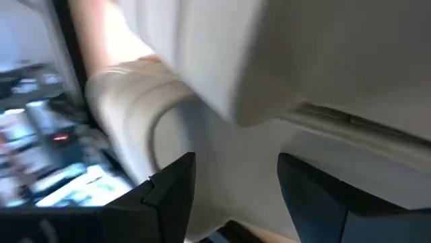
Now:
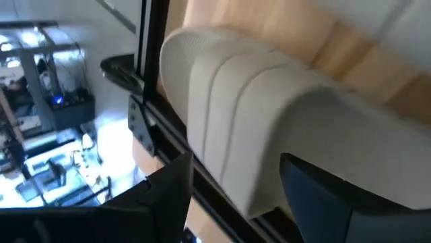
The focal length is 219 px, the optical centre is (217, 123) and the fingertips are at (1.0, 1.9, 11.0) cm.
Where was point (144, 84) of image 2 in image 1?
[82, 114]
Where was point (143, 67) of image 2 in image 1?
[77, 99]
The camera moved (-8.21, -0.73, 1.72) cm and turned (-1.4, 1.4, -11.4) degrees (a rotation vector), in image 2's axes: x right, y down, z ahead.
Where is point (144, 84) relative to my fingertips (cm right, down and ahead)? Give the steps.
Same point in image 1: (82, 114)
Lens distortion: small
With the camera's turn undone = (82, 114) rotated by (1.4, -1.4, 11.4) degrees = (79, 81)
Shift in x = 79 − 144 = -65 px
Pixels from centre = 79 − 217 = -138 px
Depth = (focal length × move right − pixels from centre × move ahead) ÷ shift = (219 × (-8.21) − (-138) × 1.72) ÷ (-65) = (-1797.99 − (-237.36)) ÷ (-65) = -1560.63 ÷ (-65) = 24.0 cm
Right of the camera = (x − centre x) × depth ÷ focal length = (144 − 217) × 24.0 ÷ 219 = -8.0 cm
Down from the camera = (y − centre y) × depth ÷ focal length = (84 − 123) × 24.0 ÷ 219 = -4.3 cm
From the fingertips = (right, down, depth) − fingertips = (-8.0, -4.3, 24.0) − (1.0, 1.9, 11.0) = (-9.0, -6.2, 13.0) cm
Would closing now pinch that exact spot? no
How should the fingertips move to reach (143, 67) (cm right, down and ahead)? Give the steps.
Same point in image 1: (77, 99)
Lens distortion: small
With the camera's turn undone = (77, 99) rotated by (1.4, -1.4, 11.4) degrees = (77, 65)
Shift in x = 77 − 143 = -66 px
Pixels from centre = 77 − 217 = -140 px
Depth = (focal length × move right − pixels from centre × move ahead) ÷ shift = (219 × (-8.21) − (-140) × 1.72) ÷ (-66) = (-1797.99 − (-240.8)) ÷ (-66) = -1557.19 ÷ (-66) = 23.6 cm
Right of the camera = (x − centre x) × depth ÷ focal length = (143 − 217) × 23.6 ÷ 219 = -8.0 cm
Down from the camera = (y − centre y) × depth ÷ focal length = (67 − 123) × 23.6 ÷ 219 = -6.0 cm
From the fingertips = (right, down, depth) − fingertips = (-8.0, -6.0, 23.6) − (1.0, 1.9, 11.0) = (-9.0, -7.9, 12.6) cm
Would closing now pinch that exact spot? no
